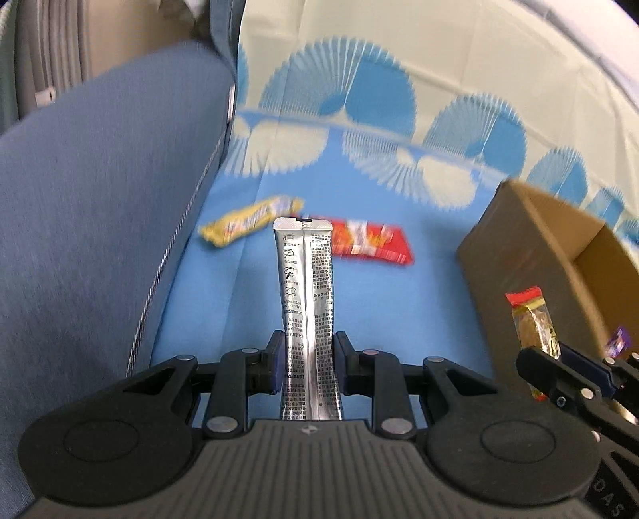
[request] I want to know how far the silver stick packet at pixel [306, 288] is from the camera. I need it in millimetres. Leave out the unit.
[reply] 165
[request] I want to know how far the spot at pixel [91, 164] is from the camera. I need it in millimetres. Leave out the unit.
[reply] 137
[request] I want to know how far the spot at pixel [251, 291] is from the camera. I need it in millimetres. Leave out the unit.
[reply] 274
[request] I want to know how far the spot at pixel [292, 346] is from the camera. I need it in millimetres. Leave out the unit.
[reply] 149
